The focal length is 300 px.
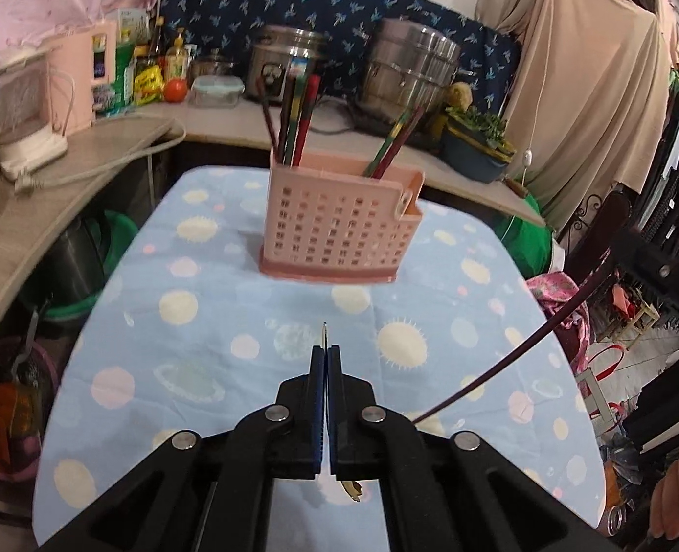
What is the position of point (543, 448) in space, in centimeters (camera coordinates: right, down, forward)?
(25.7, 21.4, 26.5)

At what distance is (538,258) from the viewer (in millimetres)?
941

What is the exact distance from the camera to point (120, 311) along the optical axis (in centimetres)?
26.6

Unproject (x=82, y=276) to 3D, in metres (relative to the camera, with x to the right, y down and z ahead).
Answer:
(-0.516, 0.002, 0.443)

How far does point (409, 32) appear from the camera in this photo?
593mm

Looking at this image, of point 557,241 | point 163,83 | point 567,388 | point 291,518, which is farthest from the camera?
point 557,241

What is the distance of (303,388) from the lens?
9.4 centimetres

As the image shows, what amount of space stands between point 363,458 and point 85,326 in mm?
333

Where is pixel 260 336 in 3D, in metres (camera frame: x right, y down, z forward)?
(-0.081, 0.063, 0.301)

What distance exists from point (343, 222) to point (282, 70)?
0.673m

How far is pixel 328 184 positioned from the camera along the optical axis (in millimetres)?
288

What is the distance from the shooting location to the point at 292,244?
0.338 metres

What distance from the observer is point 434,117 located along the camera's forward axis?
2.679ft

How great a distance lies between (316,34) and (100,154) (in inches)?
26.88

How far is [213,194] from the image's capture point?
0.464 meters

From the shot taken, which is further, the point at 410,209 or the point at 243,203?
the point at 243,203

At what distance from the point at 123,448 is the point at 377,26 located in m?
1.026

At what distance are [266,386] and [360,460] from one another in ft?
0.723

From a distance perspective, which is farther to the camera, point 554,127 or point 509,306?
point 554,127

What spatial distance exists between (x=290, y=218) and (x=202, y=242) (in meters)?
0.146

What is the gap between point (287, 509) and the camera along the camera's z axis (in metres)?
0.186

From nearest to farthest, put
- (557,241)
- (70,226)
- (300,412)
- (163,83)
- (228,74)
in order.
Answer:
1. (300,412)
2. (70,226)
3. (163,83)
4. (228,74)
5. (557,241)
